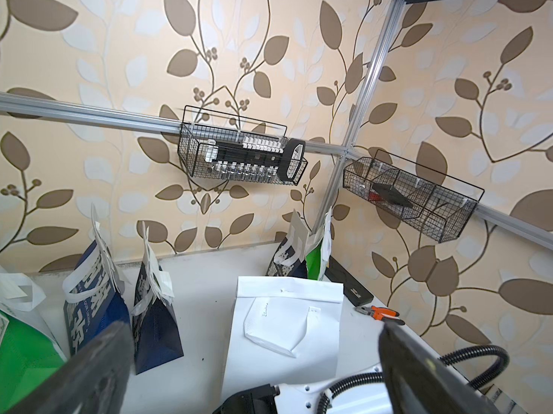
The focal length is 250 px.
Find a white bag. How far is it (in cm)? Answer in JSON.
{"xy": [287, 310], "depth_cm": 51.1}
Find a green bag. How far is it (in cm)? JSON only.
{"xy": [16, 354], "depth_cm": 40.5}
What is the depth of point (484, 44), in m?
0.720
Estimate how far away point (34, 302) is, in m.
0.437
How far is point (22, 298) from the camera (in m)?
0.436
